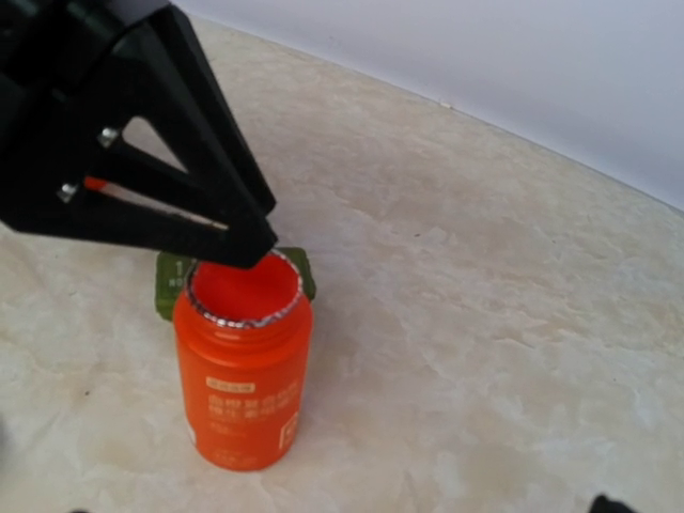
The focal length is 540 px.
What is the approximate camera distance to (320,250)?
0.365 meters

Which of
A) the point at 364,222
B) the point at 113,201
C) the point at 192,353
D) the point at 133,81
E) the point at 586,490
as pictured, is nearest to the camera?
the point at 133,81

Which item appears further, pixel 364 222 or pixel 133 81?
pixel 364 222

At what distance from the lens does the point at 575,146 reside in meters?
0.540

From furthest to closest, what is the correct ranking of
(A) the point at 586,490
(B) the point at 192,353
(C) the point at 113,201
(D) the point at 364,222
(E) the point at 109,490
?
(D) the point at 364,222 → (A) the point at 586,490 → (E) the point at 109,490 → (B) the point at 192,353 → (C) the point at 113,201

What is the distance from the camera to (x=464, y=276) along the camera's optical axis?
1.199 ft

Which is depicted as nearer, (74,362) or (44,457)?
(44,457)

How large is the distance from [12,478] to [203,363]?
0.416 ft

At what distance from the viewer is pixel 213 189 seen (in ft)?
0.510

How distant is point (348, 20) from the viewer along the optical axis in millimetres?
603

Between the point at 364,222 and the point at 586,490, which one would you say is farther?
the point at 364,222

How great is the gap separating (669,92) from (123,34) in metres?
0.510

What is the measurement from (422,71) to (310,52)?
15.0 cm

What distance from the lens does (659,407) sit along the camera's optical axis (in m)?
0.301

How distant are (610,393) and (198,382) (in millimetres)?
246

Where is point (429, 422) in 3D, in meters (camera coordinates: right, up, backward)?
(0.049, -0.087, -0.278)

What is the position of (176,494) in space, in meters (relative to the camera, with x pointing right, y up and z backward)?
(-0.073, -0.108, -0.231)

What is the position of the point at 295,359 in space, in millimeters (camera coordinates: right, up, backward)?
(-15, -38, -200)

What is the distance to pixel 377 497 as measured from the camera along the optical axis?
0.244 m

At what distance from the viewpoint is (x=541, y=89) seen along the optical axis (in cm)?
52.8

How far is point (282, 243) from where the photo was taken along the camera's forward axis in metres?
0.365

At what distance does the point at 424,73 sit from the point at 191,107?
49.5 cm

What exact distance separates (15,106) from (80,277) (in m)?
0.224
